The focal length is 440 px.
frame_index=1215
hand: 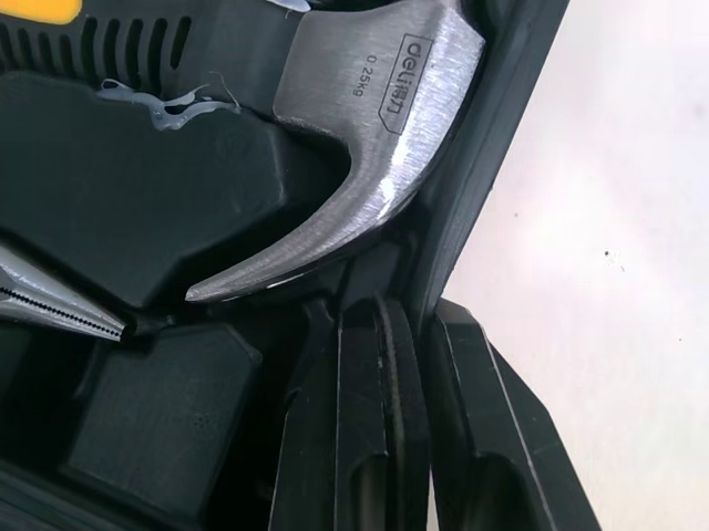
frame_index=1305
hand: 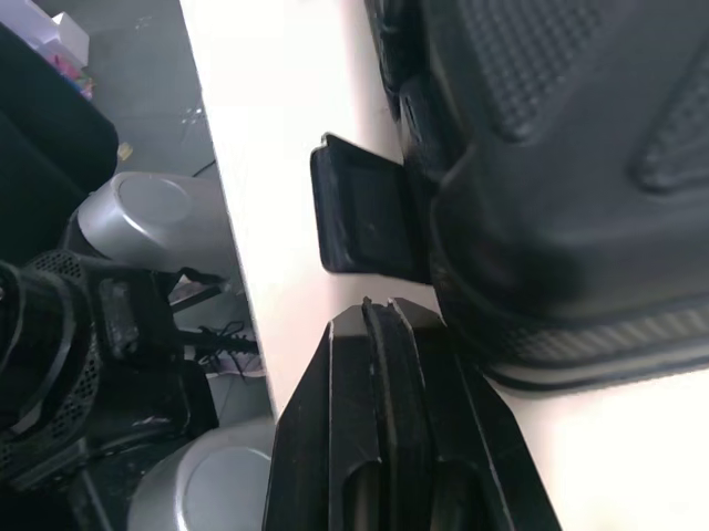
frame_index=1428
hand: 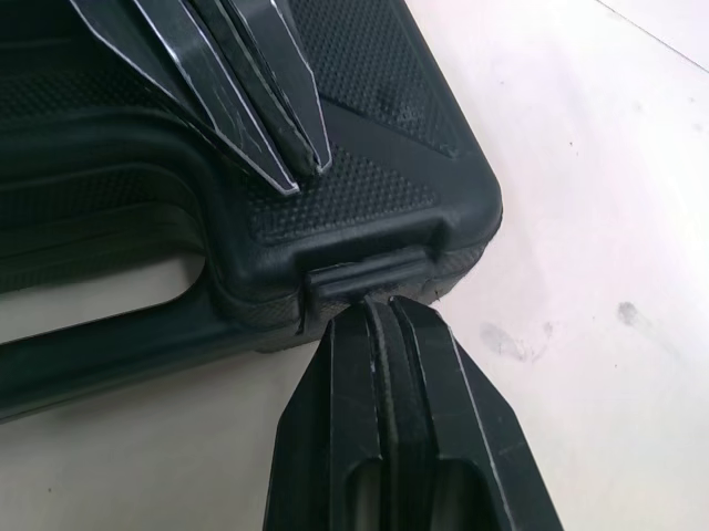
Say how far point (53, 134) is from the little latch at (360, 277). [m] 0.064 m
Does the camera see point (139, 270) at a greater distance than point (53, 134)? yes
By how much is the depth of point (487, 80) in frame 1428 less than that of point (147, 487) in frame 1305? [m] 0.061 m
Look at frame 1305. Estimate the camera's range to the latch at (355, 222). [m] 0.091 m
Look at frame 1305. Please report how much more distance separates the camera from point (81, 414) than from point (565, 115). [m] 0.165 m
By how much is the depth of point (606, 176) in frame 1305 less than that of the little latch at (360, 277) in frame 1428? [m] 0.021 m
